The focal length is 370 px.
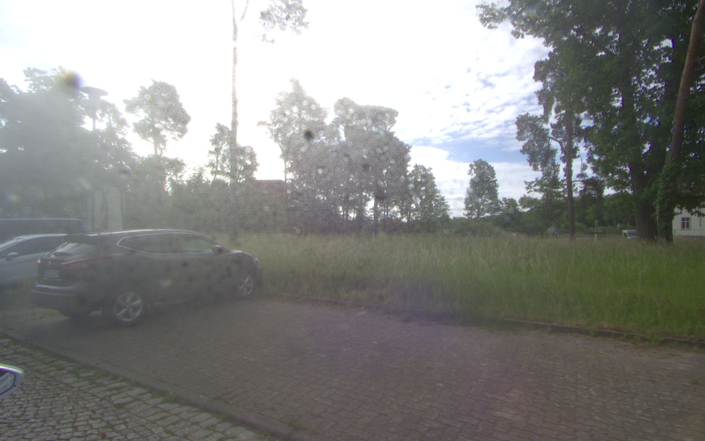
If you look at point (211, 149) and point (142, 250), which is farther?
point (211, 149)

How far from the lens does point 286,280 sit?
910 centimetres

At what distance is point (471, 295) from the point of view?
687 cm

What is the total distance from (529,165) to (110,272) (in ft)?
147

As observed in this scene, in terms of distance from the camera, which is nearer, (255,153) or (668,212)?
(668,212)

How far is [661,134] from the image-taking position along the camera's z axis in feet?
76.3

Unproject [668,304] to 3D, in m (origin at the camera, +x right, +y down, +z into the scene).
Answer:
(4.96, 1.26, 5.78)

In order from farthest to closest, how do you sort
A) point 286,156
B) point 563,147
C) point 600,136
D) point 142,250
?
point 286,156 > point 563,147 > point 600,136 > point 142,250

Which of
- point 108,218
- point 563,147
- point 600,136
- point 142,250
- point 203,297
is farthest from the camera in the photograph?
point 108,218

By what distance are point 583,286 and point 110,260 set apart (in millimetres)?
8209

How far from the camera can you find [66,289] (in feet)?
18.1

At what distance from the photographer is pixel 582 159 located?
129ft

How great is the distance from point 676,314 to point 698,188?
24.2 metres

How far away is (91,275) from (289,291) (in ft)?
13.0

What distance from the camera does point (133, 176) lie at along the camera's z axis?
67.0 metres

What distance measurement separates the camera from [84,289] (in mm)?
5610

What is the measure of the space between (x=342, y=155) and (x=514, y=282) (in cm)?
4677

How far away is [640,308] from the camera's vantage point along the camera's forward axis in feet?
18.9

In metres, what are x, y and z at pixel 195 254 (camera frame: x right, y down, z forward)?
(-3.12, 0.65, 7.29)

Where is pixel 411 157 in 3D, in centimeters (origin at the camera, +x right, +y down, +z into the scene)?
(837, -867, 5299)

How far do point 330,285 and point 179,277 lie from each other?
321cm

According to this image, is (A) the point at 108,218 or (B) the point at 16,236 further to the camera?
(A) the point at 108,218

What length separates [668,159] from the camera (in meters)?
19.6
